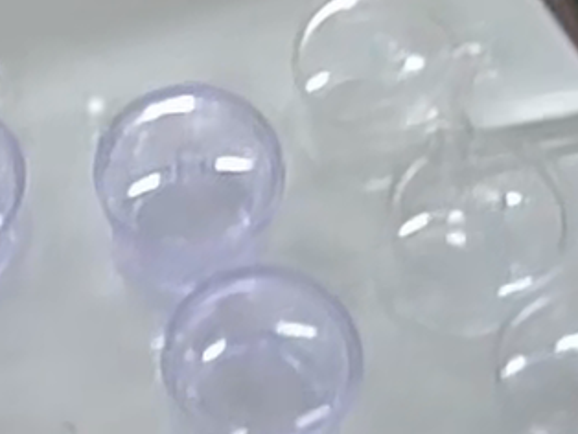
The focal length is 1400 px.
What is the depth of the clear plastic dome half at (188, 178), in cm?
64.5
